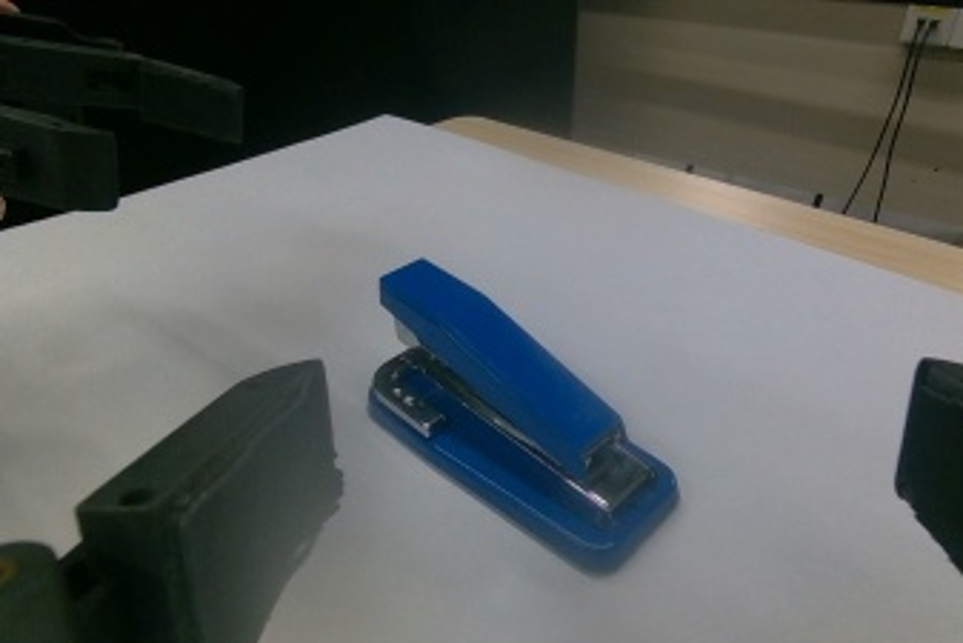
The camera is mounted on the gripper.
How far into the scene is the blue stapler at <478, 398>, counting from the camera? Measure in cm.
23.5
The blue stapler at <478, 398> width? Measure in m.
0.058
